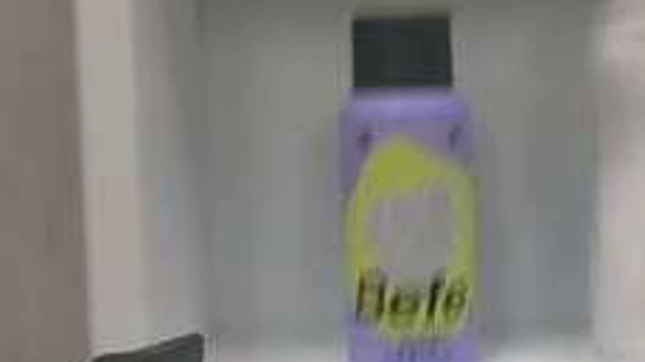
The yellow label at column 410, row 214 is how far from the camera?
34.8 cm

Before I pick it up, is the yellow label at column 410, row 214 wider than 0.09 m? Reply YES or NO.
NO

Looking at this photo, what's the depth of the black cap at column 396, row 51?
36.1 cm

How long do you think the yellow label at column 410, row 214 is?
6.4 cm

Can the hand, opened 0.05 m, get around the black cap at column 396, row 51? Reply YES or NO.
YES

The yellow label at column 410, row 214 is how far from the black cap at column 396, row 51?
5.3 cm

